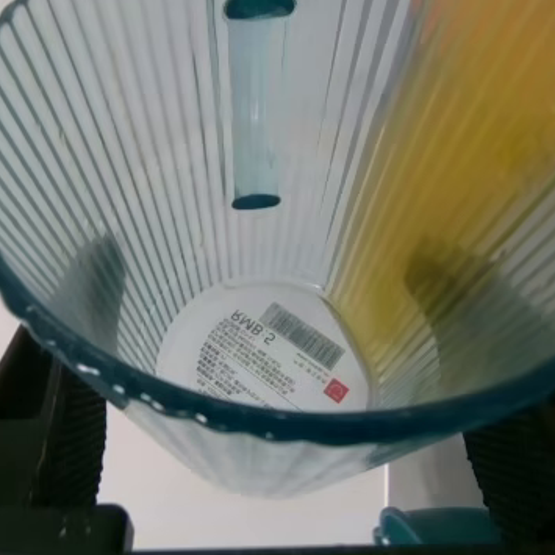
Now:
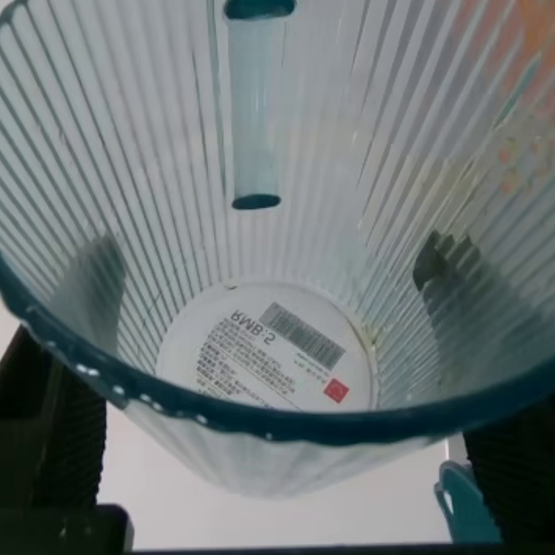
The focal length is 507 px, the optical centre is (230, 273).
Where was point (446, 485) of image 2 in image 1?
[386, 531]
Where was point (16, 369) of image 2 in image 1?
on the gripper
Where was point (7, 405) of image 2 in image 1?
on the gripper
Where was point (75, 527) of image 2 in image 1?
on the gripper
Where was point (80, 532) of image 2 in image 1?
on the gripper
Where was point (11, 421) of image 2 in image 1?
on the gripper
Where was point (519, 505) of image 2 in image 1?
on the gripper
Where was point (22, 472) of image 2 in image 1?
on the gripper
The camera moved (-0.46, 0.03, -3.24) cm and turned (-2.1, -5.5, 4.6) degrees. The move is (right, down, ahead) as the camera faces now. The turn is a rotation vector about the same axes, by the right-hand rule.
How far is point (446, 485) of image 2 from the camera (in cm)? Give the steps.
Same point in image 1: (386, 531)
Lens distortion: small
Corrected for the turn = (386, 531) rotated by (2.1, 5.5, -4.6) degrees = (458, 502)
Parallax in y = 502 - 485 = 17 px
Pixels from centre = 502 - 273 = 229 px
Depth = (focal length * move down - pixels from centre * move ahead) / parallax = (507 * 0.03 - 229 * (-3.24)) / 17 = (15.21 - (-741.96)) / 17 = 757.17 / 17 = 44.5 cm
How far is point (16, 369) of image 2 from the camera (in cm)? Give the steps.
Same point in image 1: it moves with the camera, so can't triangulate
Estimated depth ~ 8.4 cm
